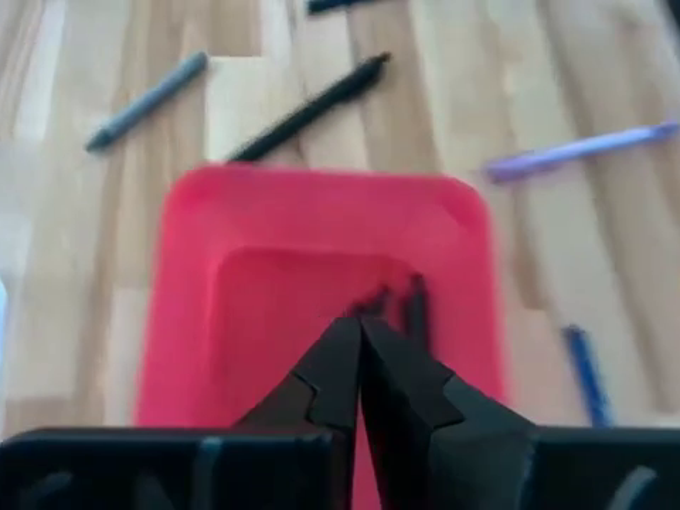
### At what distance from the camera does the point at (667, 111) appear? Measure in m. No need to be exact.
The camera is 0.31 m from the point at (667, 111).

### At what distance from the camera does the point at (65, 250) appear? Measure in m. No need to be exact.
The camera is 0.24 m from the point at (65, 250).

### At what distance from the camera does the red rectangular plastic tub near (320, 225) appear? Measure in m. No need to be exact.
The camera is 0.23 m from the red rectangular plastic tub near (320, 225).

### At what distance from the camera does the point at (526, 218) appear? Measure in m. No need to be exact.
The camera is 0.27 m from the point at (526, 218).

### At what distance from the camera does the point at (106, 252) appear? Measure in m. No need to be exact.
The camera is 0.24 m from the point at (106, 252).

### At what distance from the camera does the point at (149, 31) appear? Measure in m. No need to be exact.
The camera is 0.29 m from the point at (149, 31).

